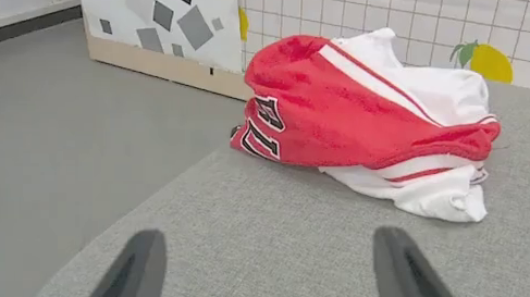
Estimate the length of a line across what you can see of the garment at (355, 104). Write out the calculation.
Physical size ≈ 19.1 cm
Opposite edges: (248, 65), (489, 154)
Size in the image = √((489 - 248)² + (154 - 65)²) = 257 px
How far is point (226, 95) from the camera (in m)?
1.373
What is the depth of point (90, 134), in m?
1.229
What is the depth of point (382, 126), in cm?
35.1
